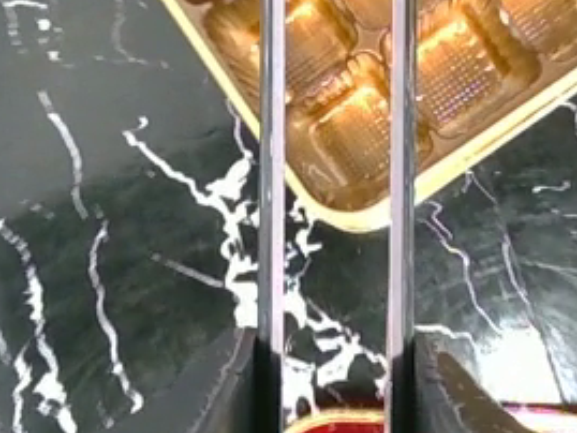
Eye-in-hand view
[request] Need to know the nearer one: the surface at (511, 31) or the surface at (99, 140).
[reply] the surface at (511, 31)
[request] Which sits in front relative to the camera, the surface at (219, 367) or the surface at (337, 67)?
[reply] the surface at (219, 367)
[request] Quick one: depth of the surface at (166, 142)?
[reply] 338 mm
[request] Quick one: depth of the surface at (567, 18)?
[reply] 311 mm
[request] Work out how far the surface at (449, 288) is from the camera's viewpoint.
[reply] 318 mm
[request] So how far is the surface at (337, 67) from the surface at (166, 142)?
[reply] 75 mm
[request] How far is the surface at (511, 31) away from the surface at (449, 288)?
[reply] 100 mm
